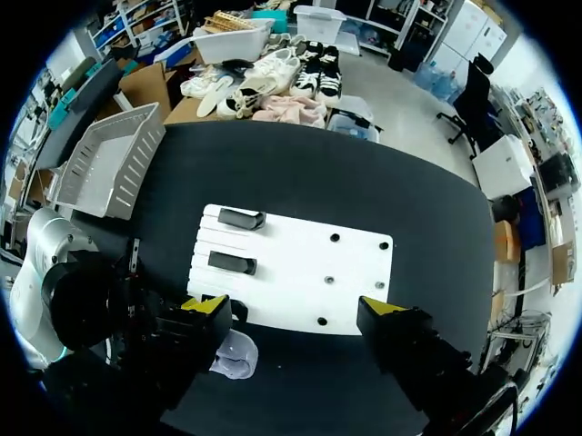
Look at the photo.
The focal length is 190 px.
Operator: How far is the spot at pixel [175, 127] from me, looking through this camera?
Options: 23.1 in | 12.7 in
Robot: 12.7 in
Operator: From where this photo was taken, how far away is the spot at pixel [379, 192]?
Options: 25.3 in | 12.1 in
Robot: 12.1 in
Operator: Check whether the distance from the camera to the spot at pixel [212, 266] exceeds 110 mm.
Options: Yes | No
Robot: Yes
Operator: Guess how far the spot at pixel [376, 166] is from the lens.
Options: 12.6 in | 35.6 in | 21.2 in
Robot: 12.6 in
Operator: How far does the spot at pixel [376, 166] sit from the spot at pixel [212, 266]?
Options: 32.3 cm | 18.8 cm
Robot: 32.3 cm
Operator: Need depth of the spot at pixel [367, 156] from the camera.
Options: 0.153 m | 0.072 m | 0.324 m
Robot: 0.324 m
